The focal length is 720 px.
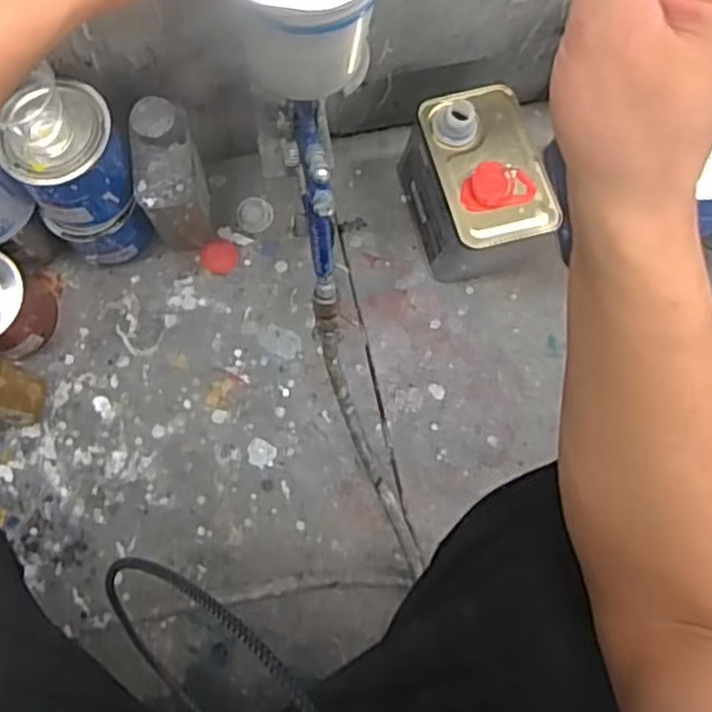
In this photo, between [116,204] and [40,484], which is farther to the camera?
[40,484]

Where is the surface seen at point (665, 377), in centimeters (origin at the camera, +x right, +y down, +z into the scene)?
(11.7, 0.3, 31.3)

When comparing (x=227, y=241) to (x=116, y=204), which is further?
(x=227, y=241)

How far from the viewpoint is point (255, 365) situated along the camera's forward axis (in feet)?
2.838

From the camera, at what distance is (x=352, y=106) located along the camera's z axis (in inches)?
33.66

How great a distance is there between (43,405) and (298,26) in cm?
62.0

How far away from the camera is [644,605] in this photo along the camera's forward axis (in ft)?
1.248

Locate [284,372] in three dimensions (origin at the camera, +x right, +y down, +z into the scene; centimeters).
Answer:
(-9.2, 1.0, 87.2)

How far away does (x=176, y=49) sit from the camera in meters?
0.624

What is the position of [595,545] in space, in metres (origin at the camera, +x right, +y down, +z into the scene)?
(0.107, 0.081, 0.391)

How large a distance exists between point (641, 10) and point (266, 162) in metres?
0.498

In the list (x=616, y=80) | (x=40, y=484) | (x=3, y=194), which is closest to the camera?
(x=616, y=80)

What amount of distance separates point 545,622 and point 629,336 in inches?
8.41

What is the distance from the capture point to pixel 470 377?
89.7cm

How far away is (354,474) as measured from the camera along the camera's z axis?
87.0 centimetres

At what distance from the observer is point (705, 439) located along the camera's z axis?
329mm

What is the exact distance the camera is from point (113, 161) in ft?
2.163

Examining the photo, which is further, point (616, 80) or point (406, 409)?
point (406, 409)

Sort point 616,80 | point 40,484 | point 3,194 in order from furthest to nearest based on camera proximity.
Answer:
point 40,484 → point 3,194 → point 616,80

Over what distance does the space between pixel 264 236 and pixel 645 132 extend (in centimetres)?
67.1

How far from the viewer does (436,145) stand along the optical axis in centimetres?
75.3

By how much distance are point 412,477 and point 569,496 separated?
48.8 cm

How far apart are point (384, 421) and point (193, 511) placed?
0.238m
